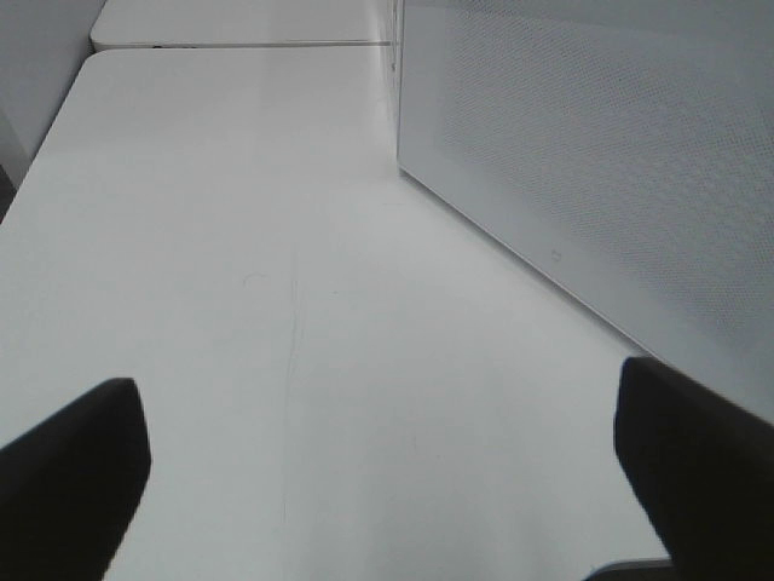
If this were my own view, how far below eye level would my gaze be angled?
52 degrees

